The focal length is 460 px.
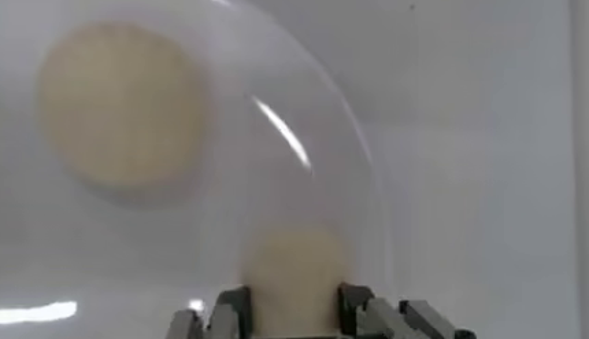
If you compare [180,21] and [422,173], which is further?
[422,173]

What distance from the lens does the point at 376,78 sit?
11.88 inches

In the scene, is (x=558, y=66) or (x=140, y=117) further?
(x=558, y=66)

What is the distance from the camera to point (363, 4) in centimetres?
30.5

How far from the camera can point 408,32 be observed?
1.033 ft

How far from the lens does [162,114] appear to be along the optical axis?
23.5 centimetres

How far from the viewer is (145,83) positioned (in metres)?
0.232

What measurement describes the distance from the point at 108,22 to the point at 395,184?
0.193m

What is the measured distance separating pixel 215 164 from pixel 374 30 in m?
0.141

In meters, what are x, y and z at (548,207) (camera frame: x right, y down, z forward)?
(0.188, 0.029, 0.343)

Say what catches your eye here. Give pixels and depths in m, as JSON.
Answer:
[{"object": "flat round white plate", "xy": [351, 140], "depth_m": 0.280}]

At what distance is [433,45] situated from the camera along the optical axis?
321mm

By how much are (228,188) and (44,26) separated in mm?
122

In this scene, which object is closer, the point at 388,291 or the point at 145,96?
the point at 145,96

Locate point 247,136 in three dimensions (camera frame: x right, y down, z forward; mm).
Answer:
(-27, -19, 258)

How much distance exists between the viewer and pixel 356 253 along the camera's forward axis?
0.898ft

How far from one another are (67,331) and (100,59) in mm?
137

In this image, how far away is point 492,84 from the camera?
335 millimetres
